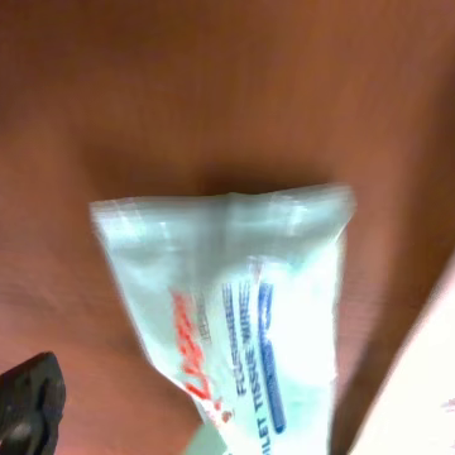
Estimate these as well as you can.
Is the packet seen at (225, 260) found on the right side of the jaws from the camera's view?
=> no
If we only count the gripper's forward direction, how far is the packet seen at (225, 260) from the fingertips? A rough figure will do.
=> 3 cm
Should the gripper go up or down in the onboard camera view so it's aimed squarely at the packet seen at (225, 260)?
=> up
